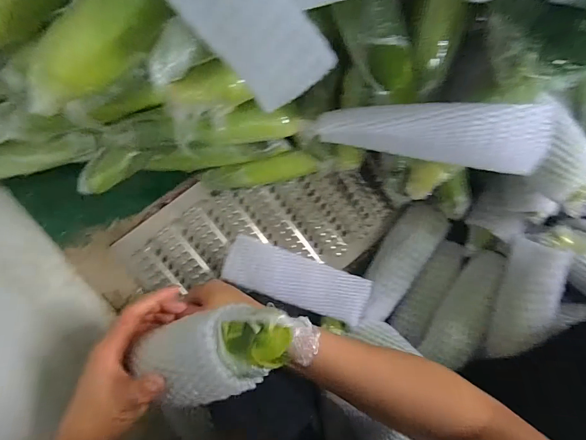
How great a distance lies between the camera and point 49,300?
464mm

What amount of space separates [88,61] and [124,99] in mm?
72

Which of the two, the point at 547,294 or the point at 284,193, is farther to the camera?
the point at 284,193

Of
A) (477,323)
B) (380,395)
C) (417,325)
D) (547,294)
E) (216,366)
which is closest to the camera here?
(216,366)

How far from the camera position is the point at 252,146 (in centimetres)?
44.9

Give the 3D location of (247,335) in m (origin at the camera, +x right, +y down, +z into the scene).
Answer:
(-0.030, 0.076, 0.228)

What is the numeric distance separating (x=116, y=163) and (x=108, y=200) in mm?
117

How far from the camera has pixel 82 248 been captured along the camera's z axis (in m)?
0.501

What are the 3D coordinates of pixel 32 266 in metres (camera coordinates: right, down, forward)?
(-0.342, 0.061, 0.462)

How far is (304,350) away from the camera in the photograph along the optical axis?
0.791 feet

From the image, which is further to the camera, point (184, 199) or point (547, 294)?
point (184, 199)

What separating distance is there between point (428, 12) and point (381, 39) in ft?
0.176

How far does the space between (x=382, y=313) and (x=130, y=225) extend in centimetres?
39.5

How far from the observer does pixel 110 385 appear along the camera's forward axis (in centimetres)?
28.8

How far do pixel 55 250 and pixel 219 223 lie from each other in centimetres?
22.6

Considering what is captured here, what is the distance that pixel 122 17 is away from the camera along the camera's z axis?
27.0 centimetres

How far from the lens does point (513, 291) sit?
433 millimetres

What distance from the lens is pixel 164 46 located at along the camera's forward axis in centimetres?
24.5

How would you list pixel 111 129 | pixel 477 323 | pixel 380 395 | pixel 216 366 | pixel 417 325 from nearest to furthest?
pixel 216 366 → pixel 380 395 → pixel 111 129 → pixel 477 323 → pixel 417 325

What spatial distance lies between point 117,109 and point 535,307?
20.91 inches

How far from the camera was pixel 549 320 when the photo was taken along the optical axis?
1.364 feet

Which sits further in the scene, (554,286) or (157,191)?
(157,191)

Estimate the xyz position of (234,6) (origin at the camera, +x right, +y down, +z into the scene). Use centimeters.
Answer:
(-3.7, -13.7, 22.2)
